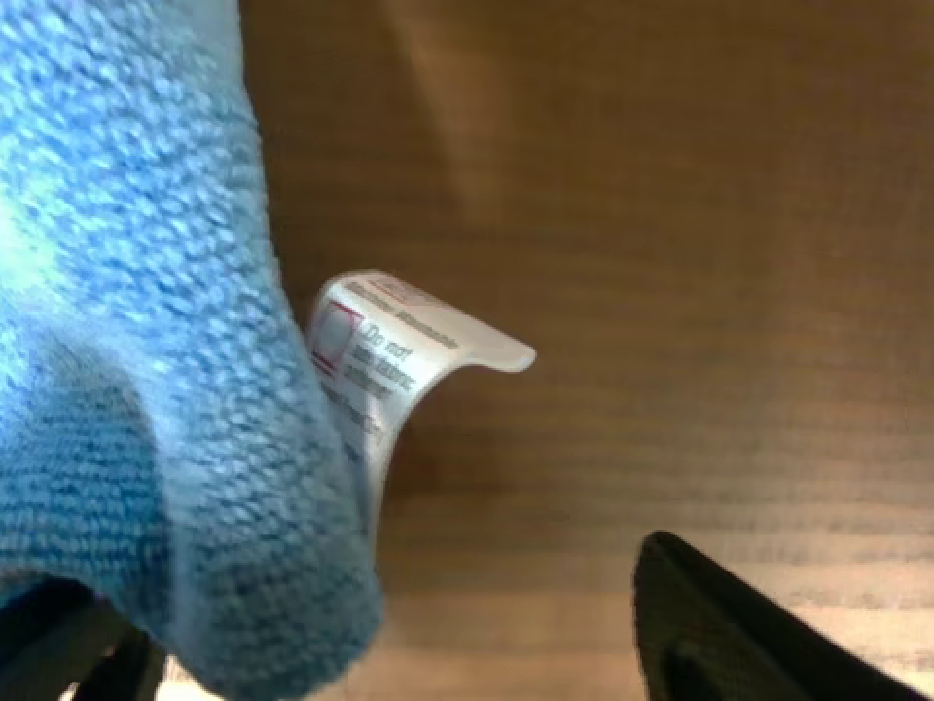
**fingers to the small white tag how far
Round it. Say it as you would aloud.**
four centimetres

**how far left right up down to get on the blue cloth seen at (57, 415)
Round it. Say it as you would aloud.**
five centimetres left, then three centimetres up

